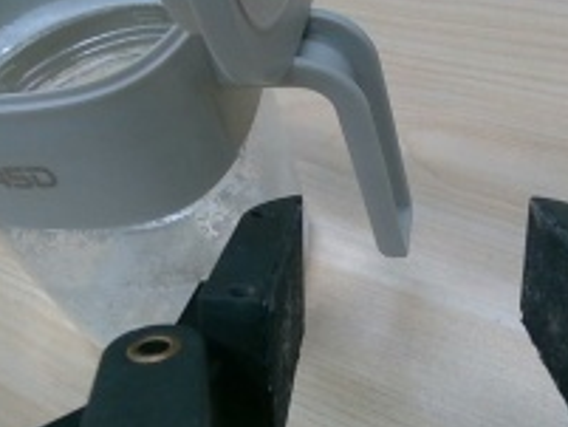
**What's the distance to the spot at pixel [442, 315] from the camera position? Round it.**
19 centimetres

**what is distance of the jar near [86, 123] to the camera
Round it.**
12 centimetres

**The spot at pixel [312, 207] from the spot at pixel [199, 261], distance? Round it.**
8 centimetres

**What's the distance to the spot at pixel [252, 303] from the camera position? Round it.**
7 centimetres

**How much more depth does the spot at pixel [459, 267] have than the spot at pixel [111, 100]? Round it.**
8 centimetres

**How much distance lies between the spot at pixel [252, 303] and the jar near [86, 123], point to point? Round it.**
7 centimetres

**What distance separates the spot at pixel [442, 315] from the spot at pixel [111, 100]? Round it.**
12 centimetres

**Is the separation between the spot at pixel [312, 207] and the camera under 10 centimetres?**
no

